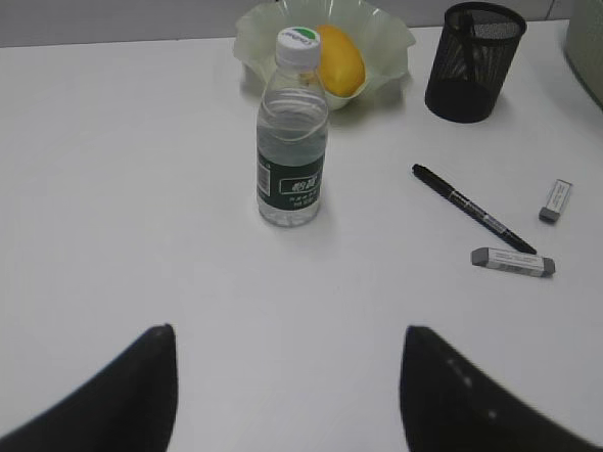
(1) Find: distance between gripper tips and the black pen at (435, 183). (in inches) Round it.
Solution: approx. 16 inches
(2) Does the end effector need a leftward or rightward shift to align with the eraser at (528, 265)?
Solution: right
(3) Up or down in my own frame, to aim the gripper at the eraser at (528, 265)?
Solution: down
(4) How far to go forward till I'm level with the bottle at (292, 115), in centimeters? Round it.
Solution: approx. 28 centimeters
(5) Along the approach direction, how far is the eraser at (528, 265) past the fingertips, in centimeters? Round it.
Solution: approx. 29 centimeters
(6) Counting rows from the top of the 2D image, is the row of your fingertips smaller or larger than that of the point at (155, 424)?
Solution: smaller
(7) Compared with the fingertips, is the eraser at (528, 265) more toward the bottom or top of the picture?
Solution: top
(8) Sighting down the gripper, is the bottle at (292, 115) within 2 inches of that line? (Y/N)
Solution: Y
